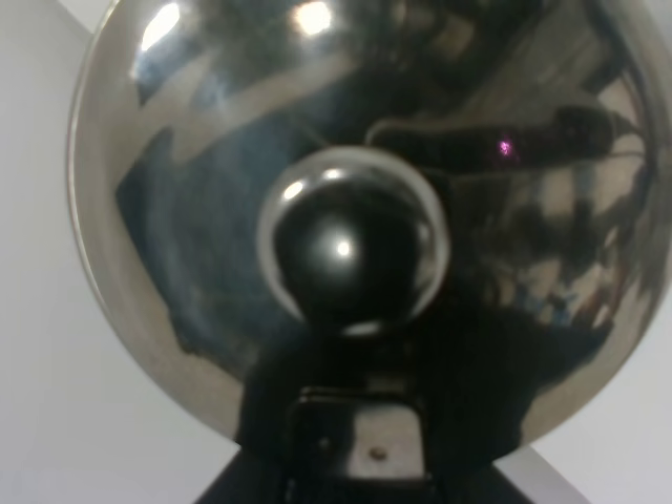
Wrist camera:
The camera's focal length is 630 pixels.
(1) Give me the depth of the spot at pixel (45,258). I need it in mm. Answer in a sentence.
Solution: The distance from the camera to the spot at pixel (45,258) is 355 mm.
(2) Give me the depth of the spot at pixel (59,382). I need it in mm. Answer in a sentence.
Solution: The distance from the camera to the spot at pixel (59,382) is 351 mm.
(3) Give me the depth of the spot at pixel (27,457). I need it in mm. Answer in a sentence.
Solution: The distance from the camera to the spot at pixel (27,457) is 339 mm.
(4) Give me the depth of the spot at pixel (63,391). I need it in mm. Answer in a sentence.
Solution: The distance from the camera to the spot at pixel (63,391) is 351 mm.
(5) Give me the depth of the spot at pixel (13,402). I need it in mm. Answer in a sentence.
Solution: The distance from the camera to the spot at pixel (13,402) is 339 mm.
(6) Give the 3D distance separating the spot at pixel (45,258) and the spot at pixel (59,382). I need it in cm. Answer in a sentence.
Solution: The straight-line distance between the spot at pixel (45,258) and the spot at pixel (59,382) is 6.8 cm.
